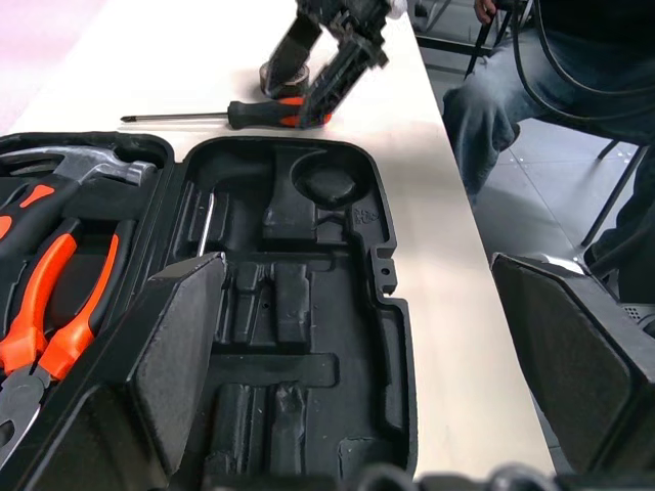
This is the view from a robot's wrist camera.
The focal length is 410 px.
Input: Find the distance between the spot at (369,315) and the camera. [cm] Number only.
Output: 22.8
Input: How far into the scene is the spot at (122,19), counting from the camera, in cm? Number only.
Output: 44.0
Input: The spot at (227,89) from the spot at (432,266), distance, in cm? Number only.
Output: 24.3
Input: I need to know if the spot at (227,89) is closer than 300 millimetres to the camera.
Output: nope
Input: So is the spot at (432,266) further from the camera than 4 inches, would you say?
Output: yep
